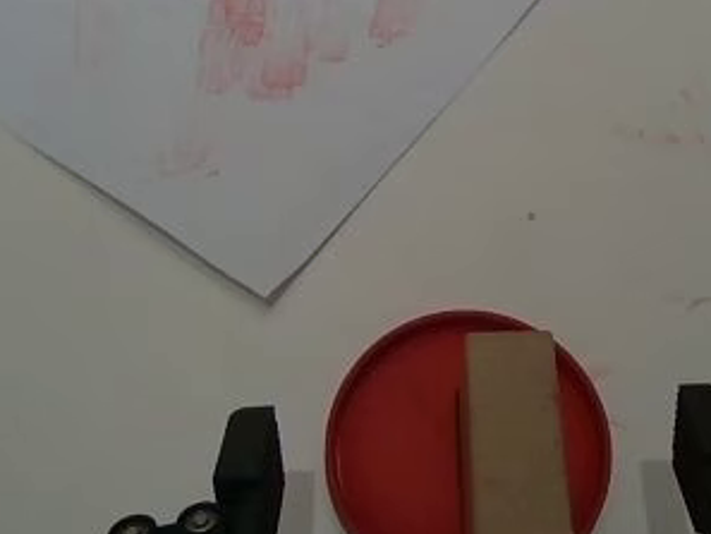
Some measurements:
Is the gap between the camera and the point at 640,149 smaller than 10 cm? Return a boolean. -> False
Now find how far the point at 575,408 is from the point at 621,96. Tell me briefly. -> The distance is about 9.4 cm.
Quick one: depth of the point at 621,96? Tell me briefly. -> Looks like 26.1 cm.
